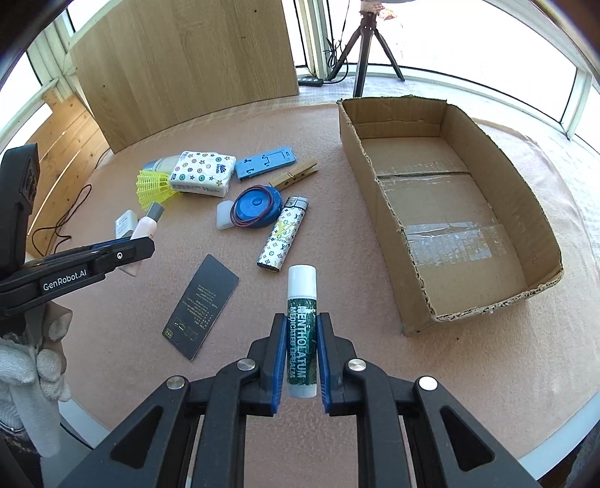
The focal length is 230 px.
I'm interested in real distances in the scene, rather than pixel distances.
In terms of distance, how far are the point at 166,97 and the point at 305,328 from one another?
1.817 ft

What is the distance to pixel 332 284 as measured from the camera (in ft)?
0.636

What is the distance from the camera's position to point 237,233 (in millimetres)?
234

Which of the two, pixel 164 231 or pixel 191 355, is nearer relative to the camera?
pixel 191 355

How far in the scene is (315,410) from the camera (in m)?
0.150

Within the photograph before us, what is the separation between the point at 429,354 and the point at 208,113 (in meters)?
0.562

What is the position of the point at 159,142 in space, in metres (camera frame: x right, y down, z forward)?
(-0.312, -0.259, 0.393)

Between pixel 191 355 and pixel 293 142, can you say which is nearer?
pixel 191 355

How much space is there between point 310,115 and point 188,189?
0.223 metres

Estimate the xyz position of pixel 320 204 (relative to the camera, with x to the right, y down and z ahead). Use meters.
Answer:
(0.020, -0.058, 0.234)

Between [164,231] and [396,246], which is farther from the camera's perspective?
[164,231]

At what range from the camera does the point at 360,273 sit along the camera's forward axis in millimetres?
194

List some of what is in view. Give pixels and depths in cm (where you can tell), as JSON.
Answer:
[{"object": "patterned lighter", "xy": [281, 234], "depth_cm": 21.2}, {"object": "open cardboard box", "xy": [532, 210]}, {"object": "black card", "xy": [202, 306], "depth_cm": 20.3}, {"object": "blue phone stand", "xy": [264, 161], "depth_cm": 27.3}, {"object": "clothespin", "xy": [294, 174], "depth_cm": 24.4}, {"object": "rubber band", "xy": [257, 208]}]

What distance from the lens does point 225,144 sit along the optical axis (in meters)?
0.320

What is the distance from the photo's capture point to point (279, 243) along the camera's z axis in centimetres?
20.8

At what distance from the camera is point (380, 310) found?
0.582ft

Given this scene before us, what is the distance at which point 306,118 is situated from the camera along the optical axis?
1.046ft

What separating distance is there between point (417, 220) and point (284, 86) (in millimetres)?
368
